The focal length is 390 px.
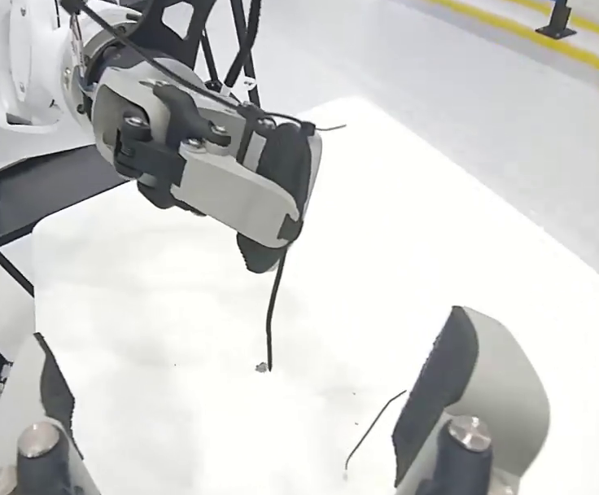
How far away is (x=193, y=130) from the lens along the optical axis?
5.99 inches

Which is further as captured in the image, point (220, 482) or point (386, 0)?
point (386, 0)

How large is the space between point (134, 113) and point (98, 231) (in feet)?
1.433

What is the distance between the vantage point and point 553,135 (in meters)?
1.496

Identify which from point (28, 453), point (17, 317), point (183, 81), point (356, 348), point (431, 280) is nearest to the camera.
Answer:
point (28, 453)

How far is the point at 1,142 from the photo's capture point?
0.257 m

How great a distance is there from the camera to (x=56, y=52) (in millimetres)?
222

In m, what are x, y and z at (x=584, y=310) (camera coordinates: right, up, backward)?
(0.269, -0.062, -0.392)

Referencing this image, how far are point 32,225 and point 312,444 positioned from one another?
859 millimetres

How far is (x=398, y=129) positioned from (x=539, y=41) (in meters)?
1.743

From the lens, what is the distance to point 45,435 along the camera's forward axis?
0.221 ft

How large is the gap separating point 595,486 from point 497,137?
56.17 inches

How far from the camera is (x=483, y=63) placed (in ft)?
6.104

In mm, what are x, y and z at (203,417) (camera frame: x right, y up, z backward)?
(-94, -162, -351)

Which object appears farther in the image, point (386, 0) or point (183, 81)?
point (386, 0)

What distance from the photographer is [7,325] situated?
3.732ft

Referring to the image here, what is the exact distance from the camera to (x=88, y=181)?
0.938m

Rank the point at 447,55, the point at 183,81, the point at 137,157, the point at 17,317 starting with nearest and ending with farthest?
1. the point at 137,157
2. the point at 183,81
3. the point at 17,317
4. the point at 447,55

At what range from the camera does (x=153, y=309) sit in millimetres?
438

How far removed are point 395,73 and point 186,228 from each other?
1.653 m

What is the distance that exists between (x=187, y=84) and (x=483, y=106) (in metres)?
1.709

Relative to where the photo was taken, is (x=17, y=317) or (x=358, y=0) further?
(x=358, y=0)

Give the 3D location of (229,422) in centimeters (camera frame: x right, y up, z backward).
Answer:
(-6.8, -16.4, -34.6)
